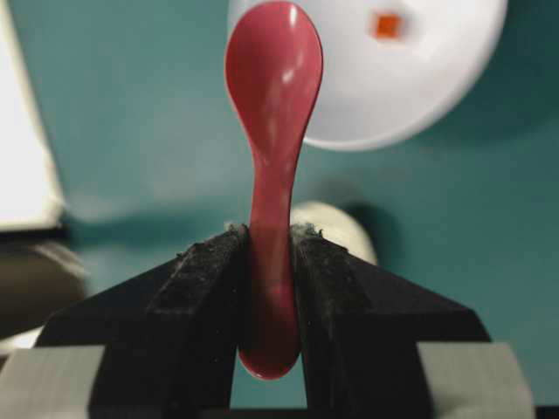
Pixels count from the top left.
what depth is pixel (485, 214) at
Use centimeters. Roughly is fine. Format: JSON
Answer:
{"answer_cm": 34}
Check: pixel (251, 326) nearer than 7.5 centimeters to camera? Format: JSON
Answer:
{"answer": false}
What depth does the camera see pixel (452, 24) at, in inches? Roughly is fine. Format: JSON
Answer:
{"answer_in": 13}
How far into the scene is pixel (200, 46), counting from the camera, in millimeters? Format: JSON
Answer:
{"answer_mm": 439}
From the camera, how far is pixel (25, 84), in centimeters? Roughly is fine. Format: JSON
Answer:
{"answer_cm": 54}
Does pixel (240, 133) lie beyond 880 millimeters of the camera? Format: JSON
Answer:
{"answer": false}
